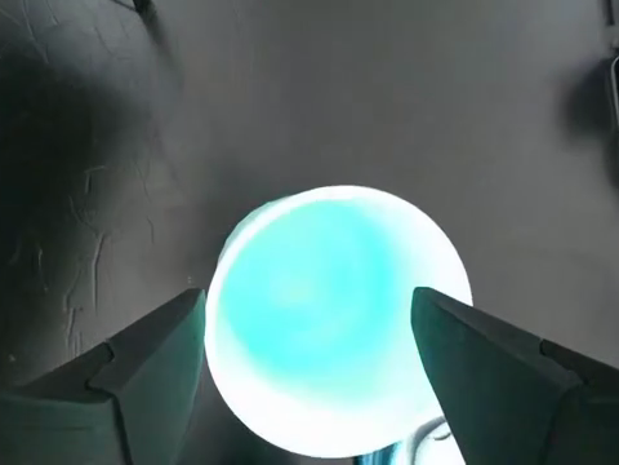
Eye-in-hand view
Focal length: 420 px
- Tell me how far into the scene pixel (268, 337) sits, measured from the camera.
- It's 18.7 centimeters away.
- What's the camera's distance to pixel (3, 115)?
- It's 18.7 centimeters away.
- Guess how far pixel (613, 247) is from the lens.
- Roughly 25.5 centimeters from the viewpoint.
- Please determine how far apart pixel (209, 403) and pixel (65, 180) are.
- About 13.6 centimeters, straight-line.
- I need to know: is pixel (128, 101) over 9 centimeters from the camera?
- Yes.
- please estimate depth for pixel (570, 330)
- I'd estimate 25.3 centimeters.
